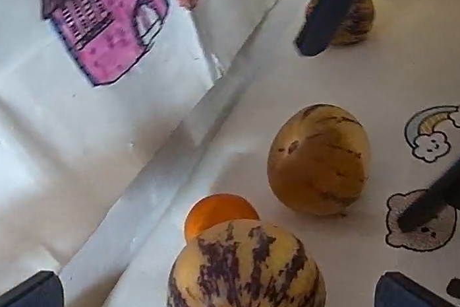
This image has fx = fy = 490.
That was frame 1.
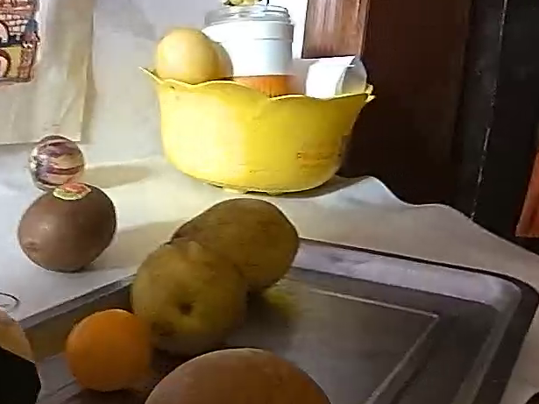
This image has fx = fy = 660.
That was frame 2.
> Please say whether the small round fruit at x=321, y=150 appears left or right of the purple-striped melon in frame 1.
Right.
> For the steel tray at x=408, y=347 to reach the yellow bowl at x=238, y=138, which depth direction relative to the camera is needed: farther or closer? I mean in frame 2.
Farther.
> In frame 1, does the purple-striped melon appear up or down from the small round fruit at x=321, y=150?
Down.
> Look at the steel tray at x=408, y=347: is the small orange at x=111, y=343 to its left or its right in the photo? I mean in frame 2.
Left.
